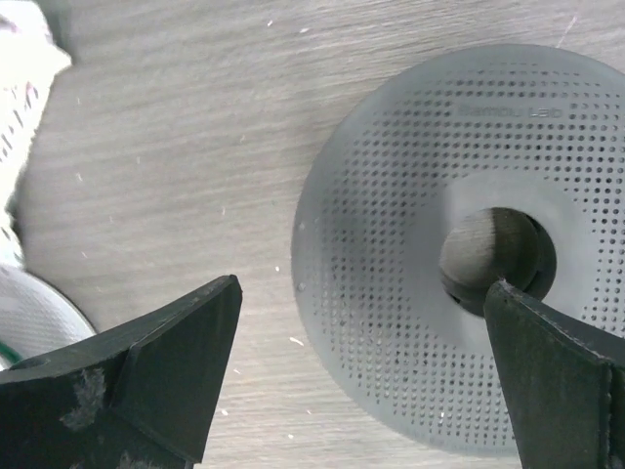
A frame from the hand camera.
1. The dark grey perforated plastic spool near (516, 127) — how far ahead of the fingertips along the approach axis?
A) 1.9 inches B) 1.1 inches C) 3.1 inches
C
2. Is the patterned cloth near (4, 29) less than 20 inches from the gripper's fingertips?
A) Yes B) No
A
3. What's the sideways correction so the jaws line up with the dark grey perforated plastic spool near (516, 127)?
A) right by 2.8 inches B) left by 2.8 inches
A
